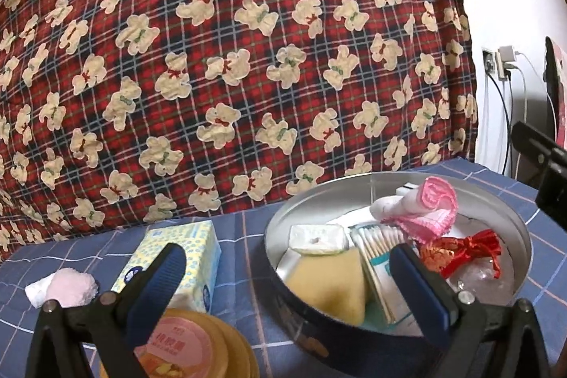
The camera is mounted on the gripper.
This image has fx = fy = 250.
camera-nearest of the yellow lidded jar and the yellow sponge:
the yellow lidded jar
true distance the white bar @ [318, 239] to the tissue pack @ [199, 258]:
0.12 m
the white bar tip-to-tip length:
0.06 m
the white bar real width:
0.03 m
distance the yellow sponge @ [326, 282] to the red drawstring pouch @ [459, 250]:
0.13 m
